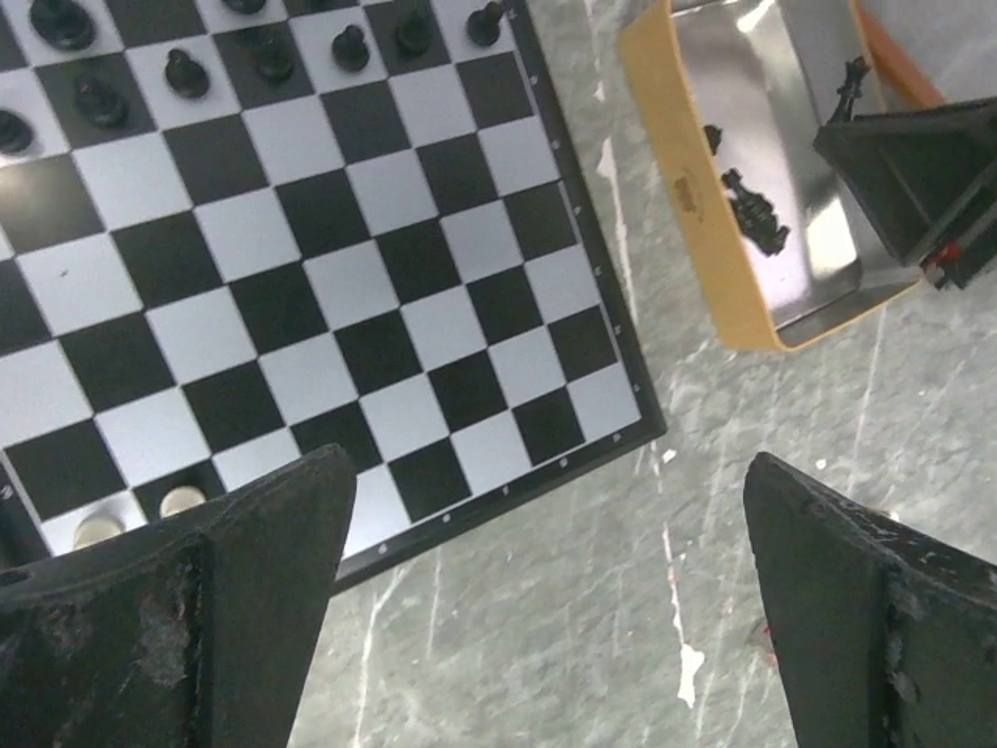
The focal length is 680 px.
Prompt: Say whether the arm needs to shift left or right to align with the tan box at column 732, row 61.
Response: Right

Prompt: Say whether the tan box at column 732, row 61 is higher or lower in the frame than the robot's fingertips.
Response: Higher

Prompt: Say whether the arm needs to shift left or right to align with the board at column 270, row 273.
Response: Left

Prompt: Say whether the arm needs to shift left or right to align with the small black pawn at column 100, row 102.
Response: Left

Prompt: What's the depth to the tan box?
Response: 383 millimeters

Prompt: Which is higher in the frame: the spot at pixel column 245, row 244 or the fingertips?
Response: The spot at pixel column 245, row 244

